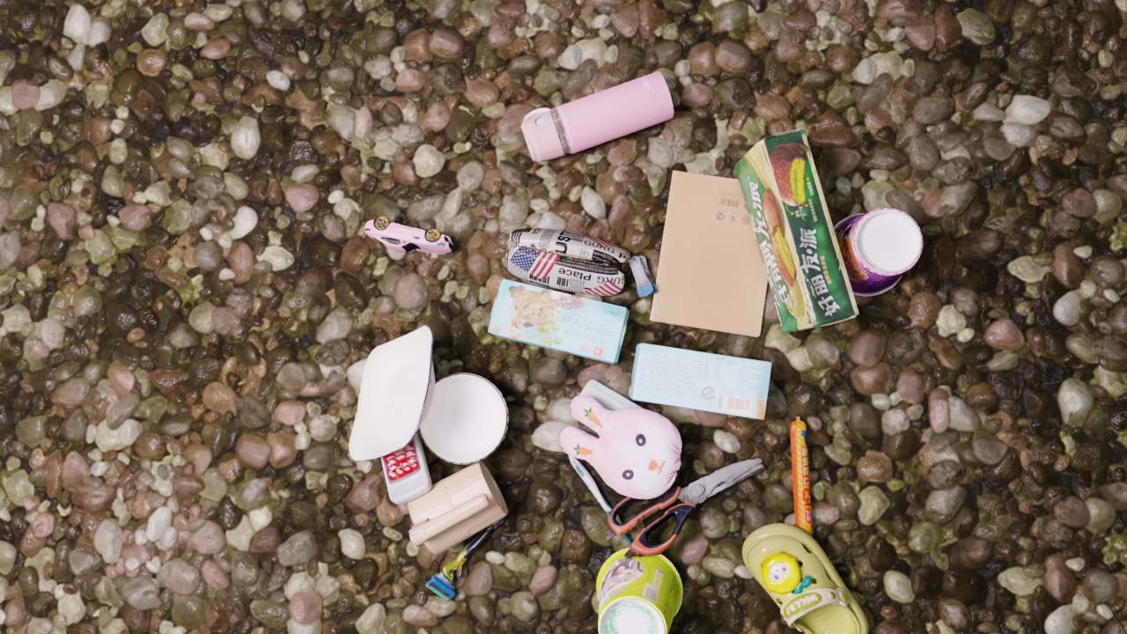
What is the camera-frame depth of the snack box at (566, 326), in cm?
106.5
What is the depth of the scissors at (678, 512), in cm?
103.0
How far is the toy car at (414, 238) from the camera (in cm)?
108.8
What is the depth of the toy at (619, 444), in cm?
103.0
